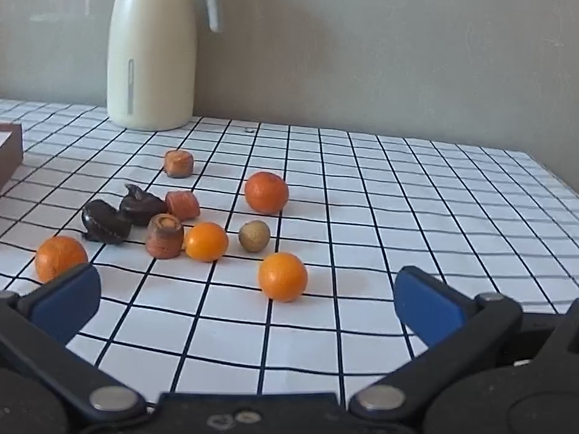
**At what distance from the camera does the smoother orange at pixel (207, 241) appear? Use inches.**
14 inches

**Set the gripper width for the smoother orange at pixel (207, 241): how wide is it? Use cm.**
3 centimeters

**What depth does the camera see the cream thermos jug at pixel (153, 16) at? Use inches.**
24 inches

